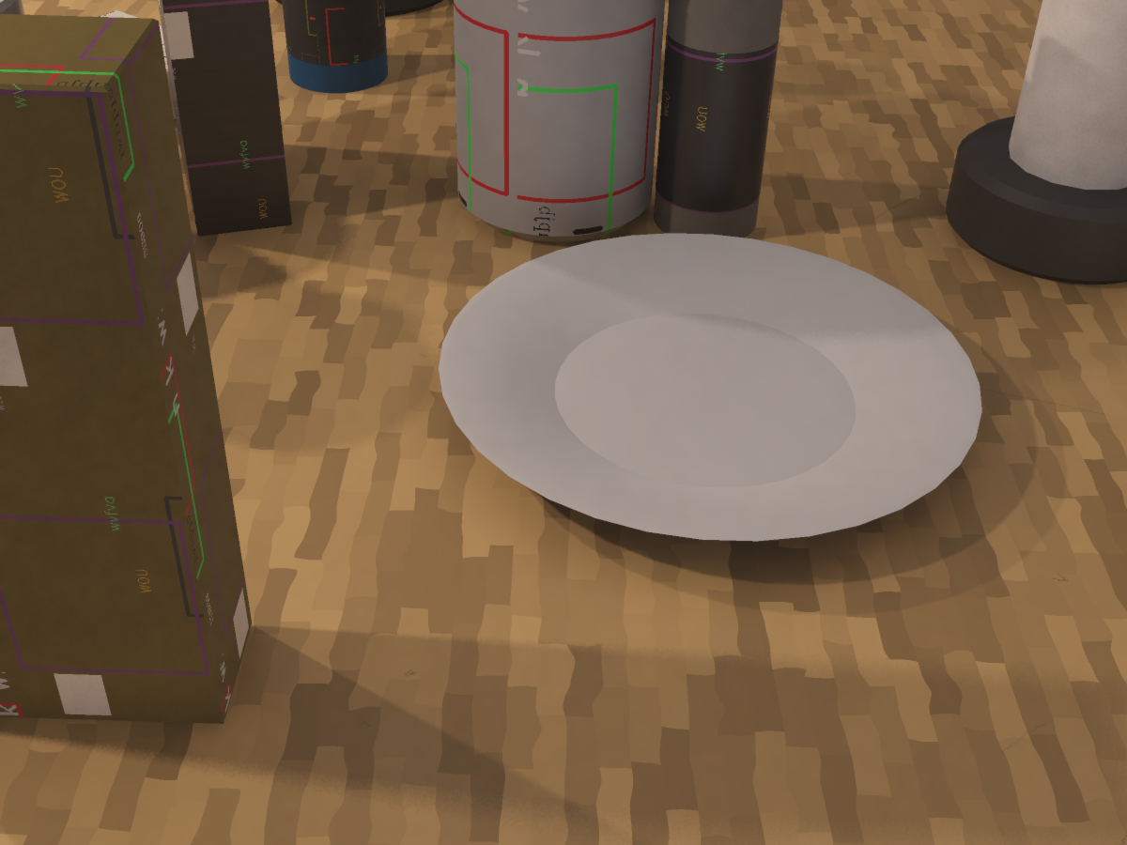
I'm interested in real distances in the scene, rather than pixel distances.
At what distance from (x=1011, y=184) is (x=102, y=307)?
402mm

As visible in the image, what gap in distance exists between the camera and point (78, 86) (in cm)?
26.4

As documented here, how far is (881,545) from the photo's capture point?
438mm

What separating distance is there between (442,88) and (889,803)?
478 mm

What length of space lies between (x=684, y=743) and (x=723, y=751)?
0.035 feet

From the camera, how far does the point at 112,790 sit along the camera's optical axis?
1.162 ft

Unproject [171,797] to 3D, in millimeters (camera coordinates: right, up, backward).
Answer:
(-101, -96, -353)

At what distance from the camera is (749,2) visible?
53.3 centimetres

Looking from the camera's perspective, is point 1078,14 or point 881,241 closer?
point 1078,14

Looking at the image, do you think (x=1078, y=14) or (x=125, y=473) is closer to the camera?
(x=125, y=473)

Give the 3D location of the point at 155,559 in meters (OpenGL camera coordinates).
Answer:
(-0.100, -0.033, -0.336)

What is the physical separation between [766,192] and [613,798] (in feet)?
1.16

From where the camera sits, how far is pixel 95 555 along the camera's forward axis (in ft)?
1.10

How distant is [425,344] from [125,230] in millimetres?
246

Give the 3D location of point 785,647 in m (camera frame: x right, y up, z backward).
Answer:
(0.065, -0.066, -0.401)

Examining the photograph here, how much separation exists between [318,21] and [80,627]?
1.387 ft

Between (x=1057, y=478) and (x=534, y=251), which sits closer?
(x=1057, y=478)

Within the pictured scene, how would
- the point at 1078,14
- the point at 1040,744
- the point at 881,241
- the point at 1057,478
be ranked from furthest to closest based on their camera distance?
the point at 881,241
the point at 1078,14
the point at 1057,478
the point at 1040,744

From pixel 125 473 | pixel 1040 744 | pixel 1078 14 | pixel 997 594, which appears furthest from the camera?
pixel 1078 14

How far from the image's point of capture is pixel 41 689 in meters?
0.36

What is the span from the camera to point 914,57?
770 mm

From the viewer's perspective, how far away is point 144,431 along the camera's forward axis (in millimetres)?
313

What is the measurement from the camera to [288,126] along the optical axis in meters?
0.68
